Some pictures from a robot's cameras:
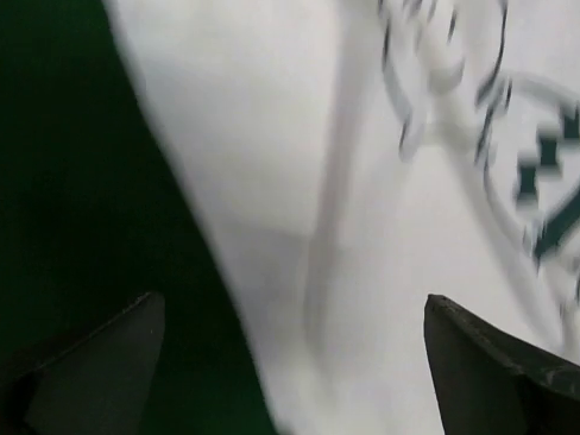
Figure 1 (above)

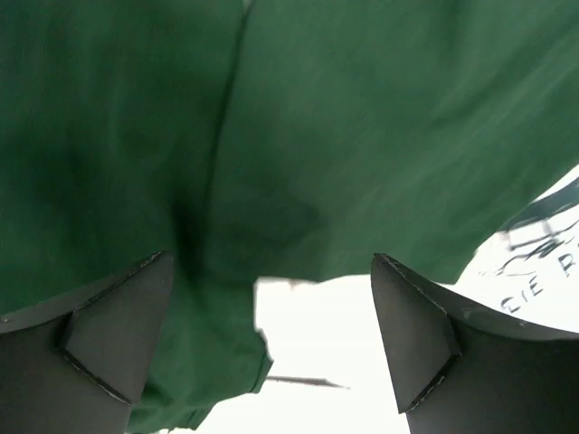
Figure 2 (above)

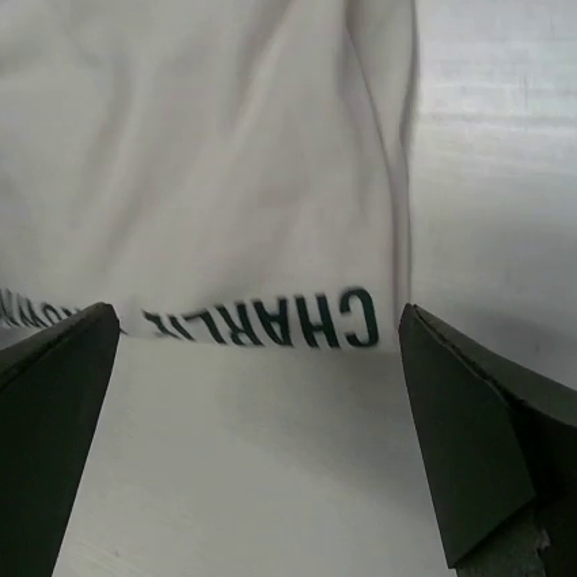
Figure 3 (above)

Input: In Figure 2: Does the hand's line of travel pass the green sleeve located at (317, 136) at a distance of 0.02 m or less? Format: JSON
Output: {"answer": false}
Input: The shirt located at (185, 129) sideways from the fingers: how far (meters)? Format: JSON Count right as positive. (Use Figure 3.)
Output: {"right_m": -0.036}
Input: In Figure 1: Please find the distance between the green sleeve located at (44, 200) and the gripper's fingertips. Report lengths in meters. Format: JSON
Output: {"answer_m": 0.104}
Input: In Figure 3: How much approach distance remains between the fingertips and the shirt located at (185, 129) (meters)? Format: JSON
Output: {"answer_m": 0.111}
